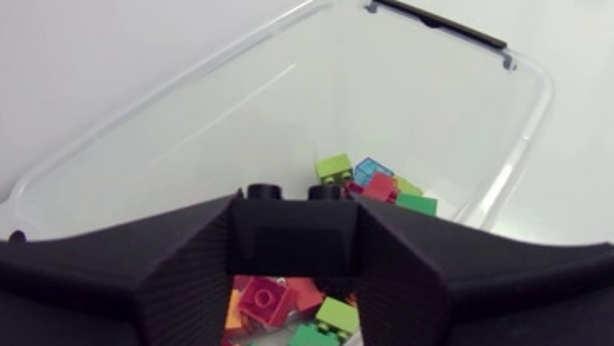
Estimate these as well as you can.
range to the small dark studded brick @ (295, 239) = 9.5 centimeters
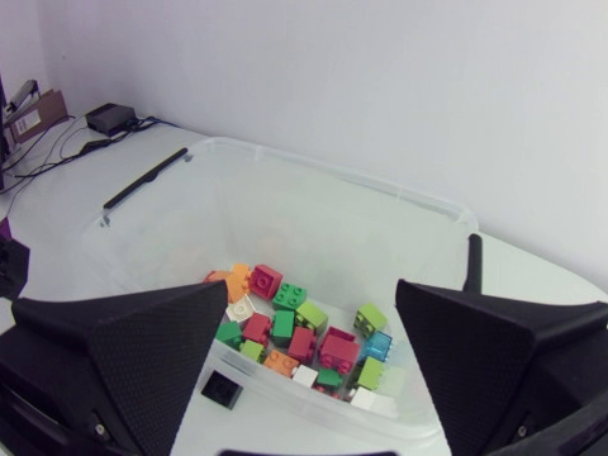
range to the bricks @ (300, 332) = 28.5 centimeters
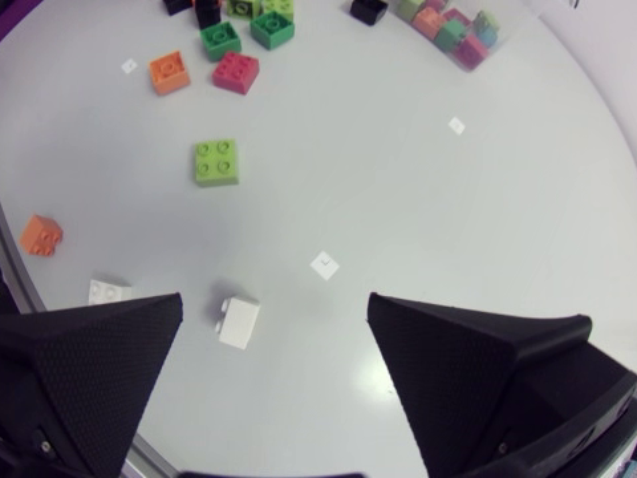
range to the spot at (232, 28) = 22.8 centimeters
